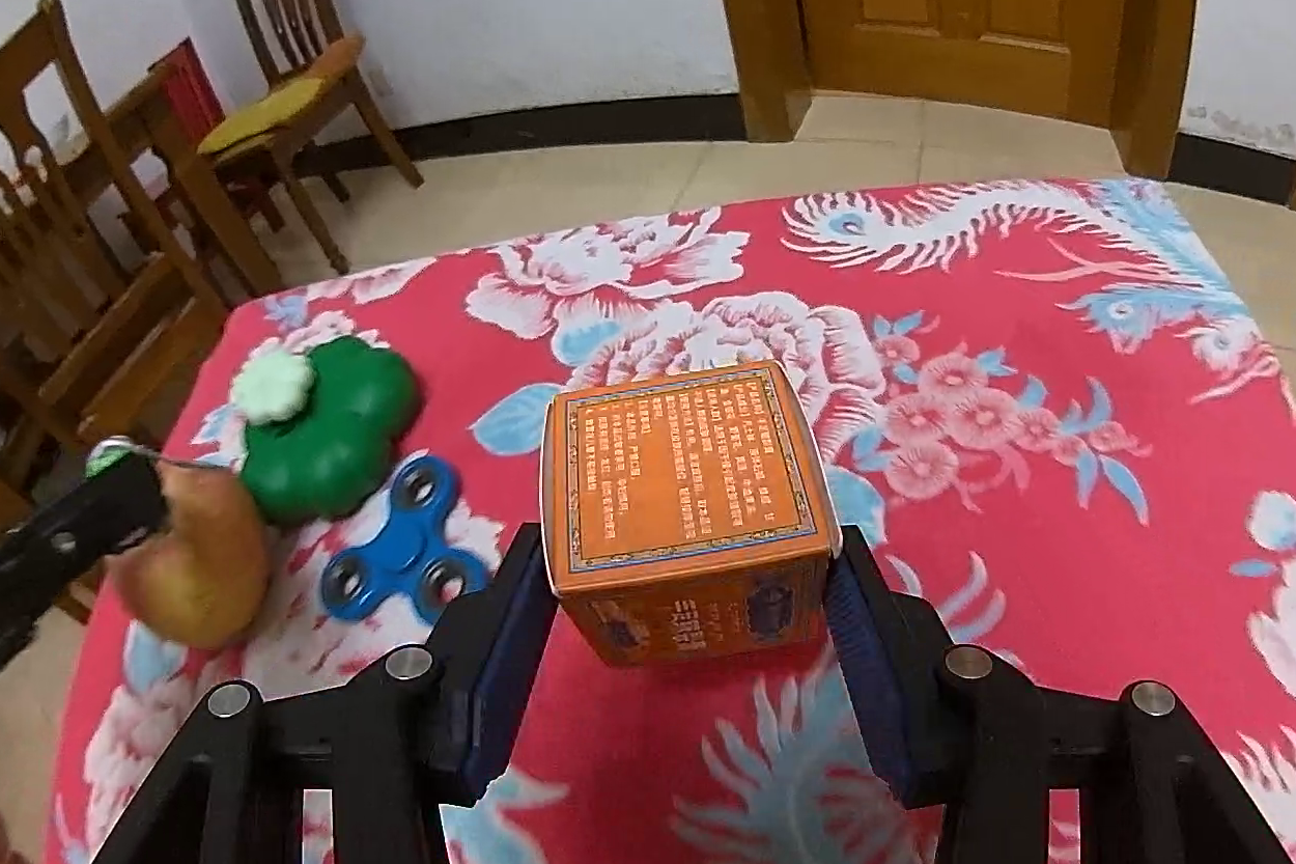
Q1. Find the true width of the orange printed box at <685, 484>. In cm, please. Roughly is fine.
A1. Approximately 5 cm.

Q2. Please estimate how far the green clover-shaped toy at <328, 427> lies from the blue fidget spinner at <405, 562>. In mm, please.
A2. Somewhere around 71 mm.

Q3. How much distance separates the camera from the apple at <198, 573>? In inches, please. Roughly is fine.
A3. Close to 6 in.

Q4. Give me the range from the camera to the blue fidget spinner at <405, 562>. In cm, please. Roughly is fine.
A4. 19 cm.

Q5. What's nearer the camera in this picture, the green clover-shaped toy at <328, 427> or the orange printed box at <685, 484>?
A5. The orange printed box.

